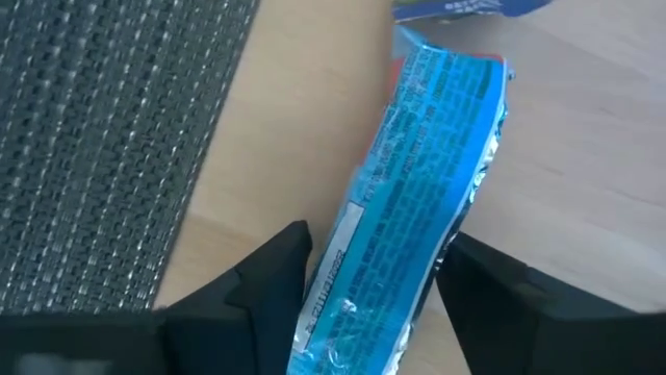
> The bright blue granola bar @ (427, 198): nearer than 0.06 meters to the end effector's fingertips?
Yes
